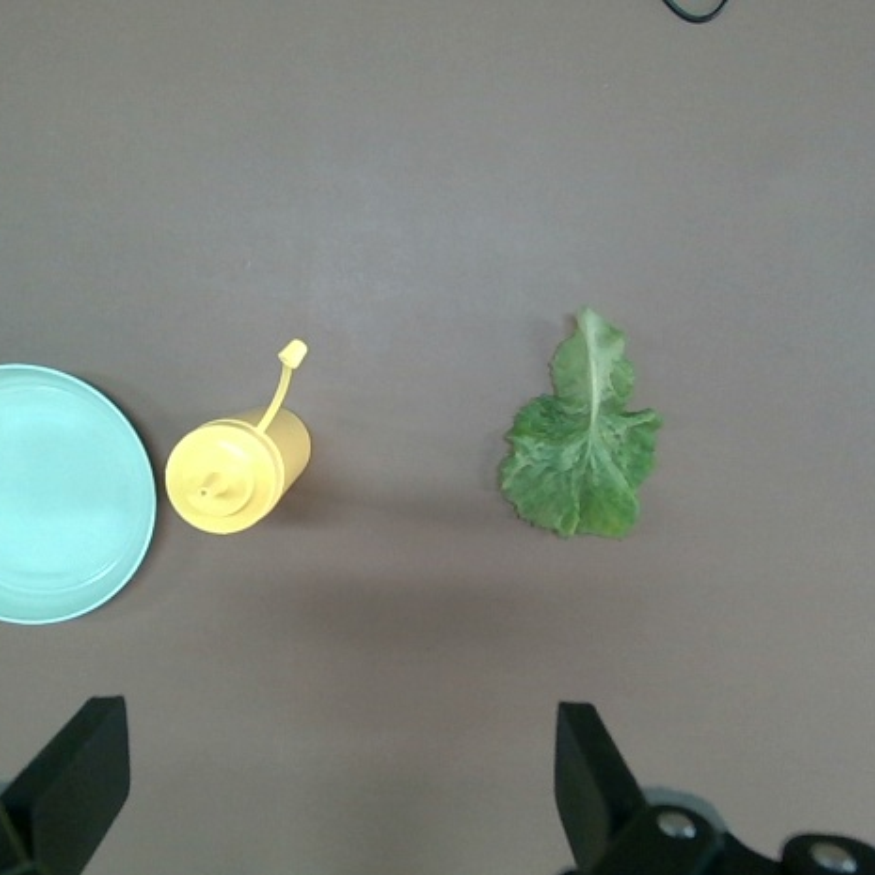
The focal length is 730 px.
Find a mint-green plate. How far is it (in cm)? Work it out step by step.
Position in the image: (23, 480)
Edges: (23, 365), (23, 623)
Apparent span = 623 - 365 = 258 px
Physical span ≈ 19.7 cm
Depth = focal length · physical span / apparent span = 730 · 19.7 / 258 = 55.7 cm
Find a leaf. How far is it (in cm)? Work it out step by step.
Position in the image: (574, 469)
Edges: (545, 528), (628, 361)
Apparent span = √((628 - 545)² + (528 - 361)²) = 186 px
Physical span ≈ 14.1 cm
Depth = focal length · physical span / apparent span = 730 · 14.1 / 186 = 55.3 cm
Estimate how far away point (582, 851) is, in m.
0.126
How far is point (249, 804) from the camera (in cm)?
60.2
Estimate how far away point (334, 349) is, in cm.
55.5
